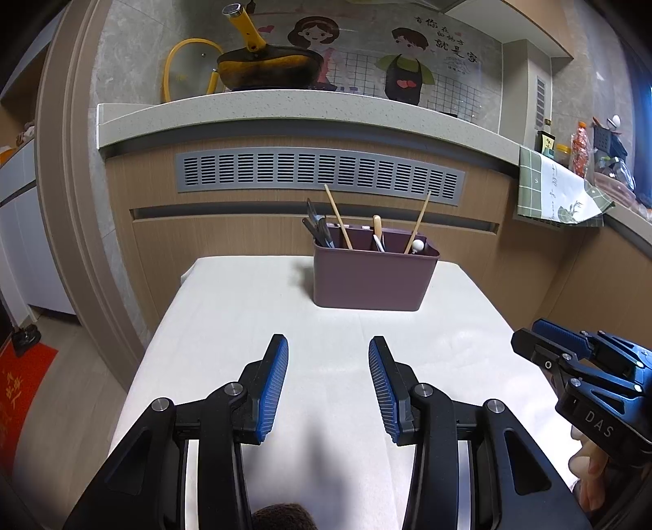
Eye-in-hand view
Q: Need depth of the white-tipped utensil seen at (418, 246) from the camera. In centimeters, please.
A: Around 39.4 centimeters
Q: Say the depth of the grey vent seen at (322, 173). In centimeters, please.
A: Around 44.0 centimeters
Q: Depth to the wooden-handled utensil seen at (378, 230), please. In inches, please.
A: Around 15.5 inches
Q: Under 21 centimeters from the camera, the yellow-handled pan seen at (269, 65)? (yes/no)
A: No
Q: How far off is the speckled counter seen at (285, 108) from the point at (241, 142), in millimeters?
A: Around 103 millimeters
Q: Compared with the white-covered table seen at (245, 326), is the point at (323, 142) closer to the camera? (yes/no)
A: No
